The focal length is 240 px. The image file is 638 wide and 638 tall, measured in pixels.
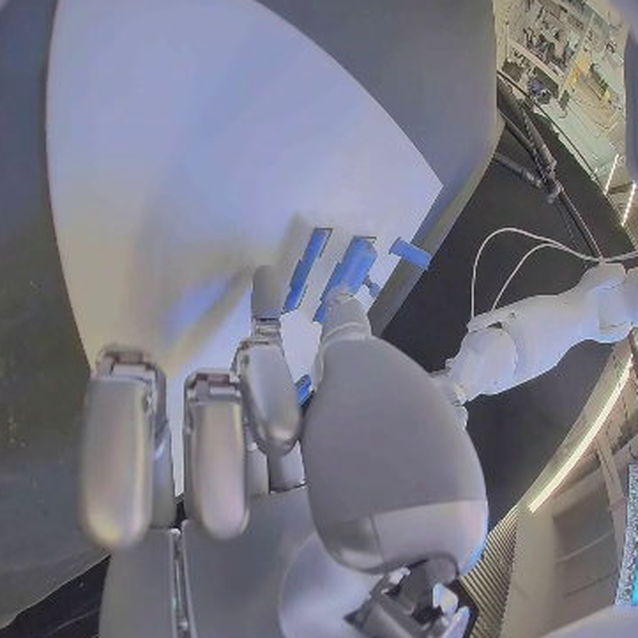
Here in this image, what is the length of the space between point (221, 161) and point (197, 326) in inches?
2.80

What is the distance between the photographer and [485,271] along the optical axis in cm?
56.5

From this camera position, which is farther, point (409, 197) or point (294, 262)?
point (409, 197)

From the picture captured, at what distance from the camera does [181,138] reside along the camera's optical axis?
2.49 inches

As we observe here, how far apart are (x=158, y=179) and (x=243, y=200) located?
39mm

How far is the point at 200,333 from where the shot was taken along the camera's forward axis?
0.410 ft

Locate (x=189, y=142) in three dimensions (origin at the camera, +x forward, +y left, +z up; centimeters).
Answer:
(6.6, 4.2, 4.8)

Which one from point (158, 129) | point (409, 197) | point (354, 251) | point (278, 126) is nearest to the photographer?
point (158, 129)

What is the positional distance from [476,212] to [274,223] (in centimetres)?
65.5

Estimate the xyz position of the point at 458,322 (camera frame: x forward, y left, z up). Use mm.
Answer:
(625, -398, -1)

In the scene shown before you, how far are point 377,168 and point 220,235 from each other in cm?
11.9

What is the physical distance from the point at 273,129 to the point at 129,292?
7.8cm

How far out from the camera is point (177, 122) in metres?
0.06

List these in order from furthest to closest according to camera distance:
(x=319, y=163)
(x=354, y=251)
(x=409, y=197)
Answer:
1. (x=409, y=197)
2. (x=354, y=251)
3. (x=319, y=163)

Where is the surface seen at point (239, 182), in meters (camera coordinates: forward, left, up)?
(0.091, 0.032, 0.046)

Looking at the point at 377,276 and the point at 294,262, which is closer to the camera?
the point at 294,262

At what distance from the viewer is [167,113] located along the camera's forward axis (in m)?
0.06

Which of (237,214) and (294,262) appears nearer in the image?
(237,214)

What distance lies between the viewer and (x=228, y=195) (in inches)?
3.58

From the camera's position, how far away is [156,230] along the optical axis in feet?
0.24

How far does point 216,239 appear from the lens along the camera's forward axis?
0.325ft

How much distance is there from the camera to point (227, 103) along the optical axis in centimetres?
6.7

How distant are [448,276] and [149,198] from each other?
70.0 centimetres
